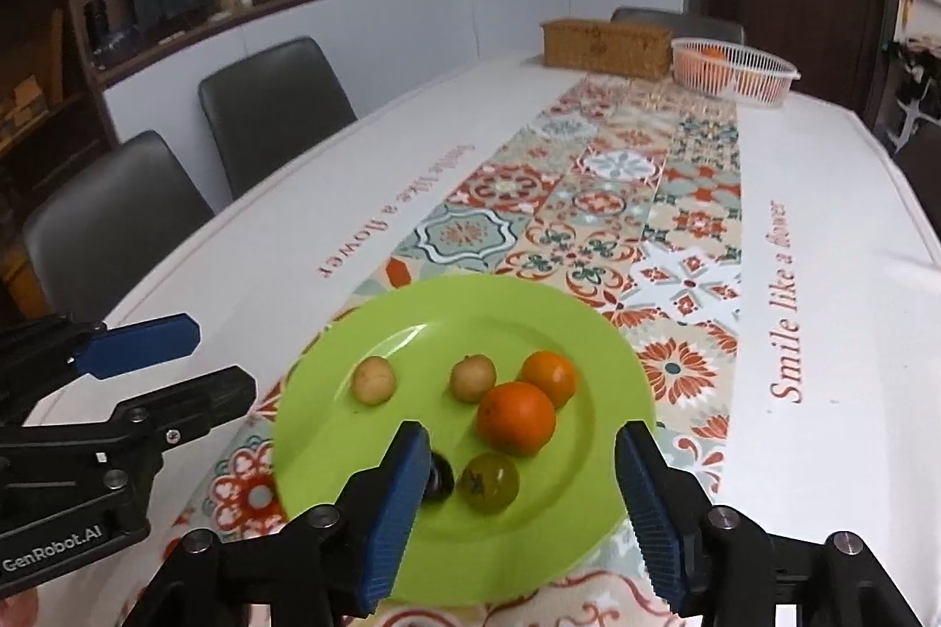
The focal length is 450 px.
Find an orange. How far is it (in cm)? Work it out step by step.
Location: (514, 418)
Edges: (481, 400), (551, 435)
Size in the image = √((551 - 481)² + (435 - 400)²) = 78 px
Physical size ≈ 3.9 cm
Distance from the camera = focal length × physical size / size in the image = 450 × 3.9 / 78 = 22.5 cm
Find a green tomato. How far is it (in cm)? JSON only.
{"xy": [489, 483], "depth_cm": 19.7}
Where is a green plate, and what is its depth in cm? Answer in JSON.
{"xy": [465, 555], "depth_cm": 18.5}
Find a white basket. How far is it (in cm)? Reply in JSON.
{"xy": [724, 70], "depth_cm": 66.8}
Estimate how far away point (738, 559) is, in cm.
6.4
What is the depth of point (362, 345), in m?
0.28
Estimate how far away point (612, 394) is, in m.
0.24
